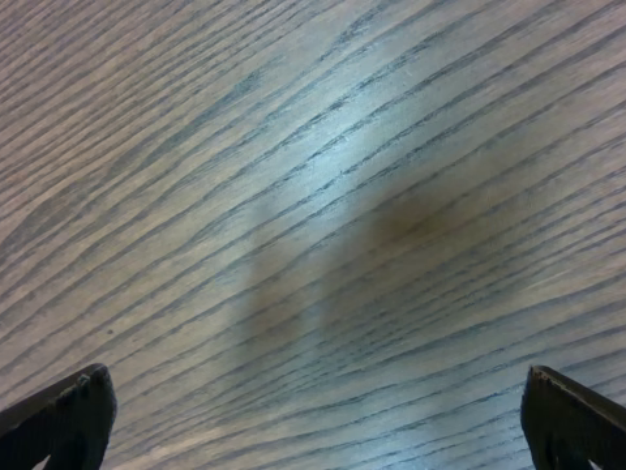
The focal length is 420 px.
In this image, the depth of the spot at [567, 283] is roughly 0.150 m.
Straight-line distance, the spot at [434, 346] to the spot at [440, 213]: 0.051 m.
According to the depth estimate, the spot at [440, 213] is 0.154 m from the camera.
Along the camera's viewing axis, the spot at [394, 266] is 0.160 m out.
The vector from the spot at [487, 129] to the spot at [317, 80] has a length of 0.063 m.
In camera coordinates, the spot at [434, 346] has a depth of 0.161 m.
